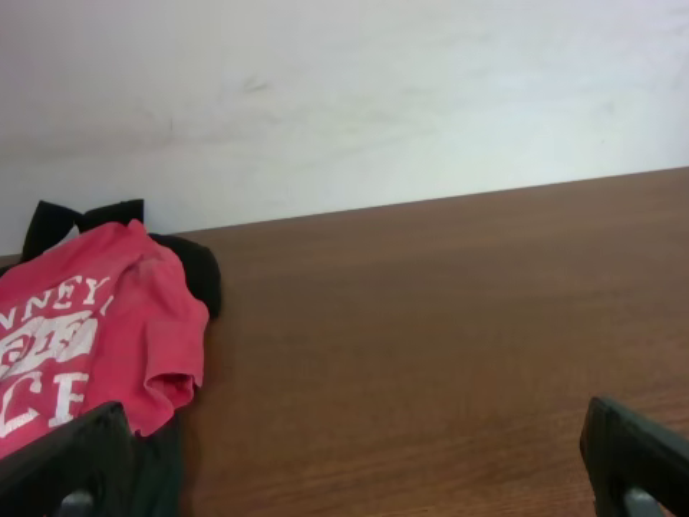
The depth of the white wall at pixel [359, 99] is 57 cm.
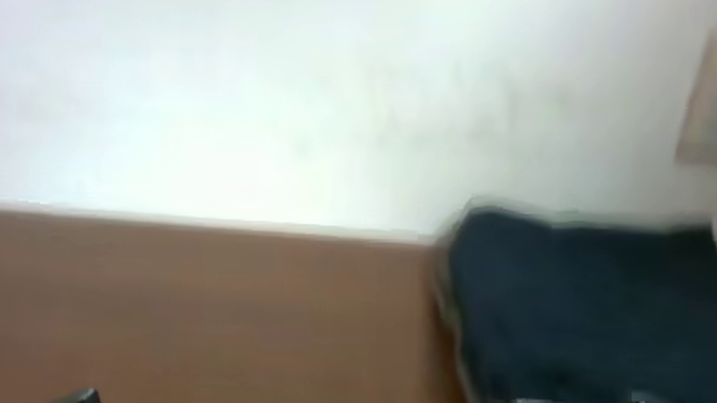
The depth of the spot at [515, 35] is 56 cm.
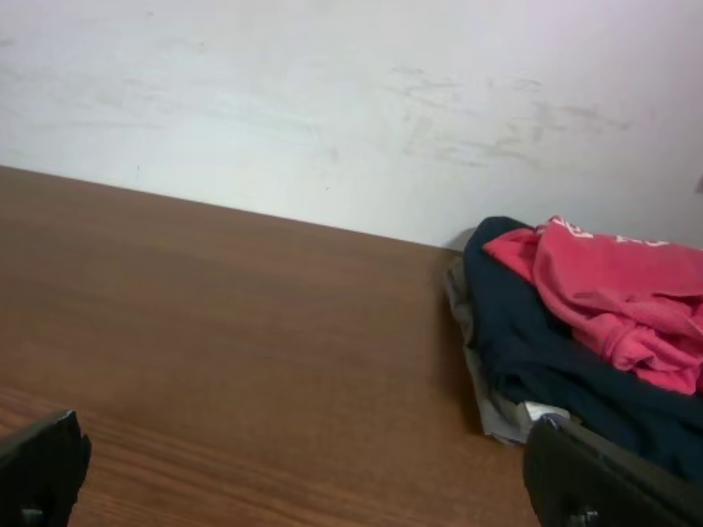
The depth of the white wall at pixel [279, 101] is 57 cm.
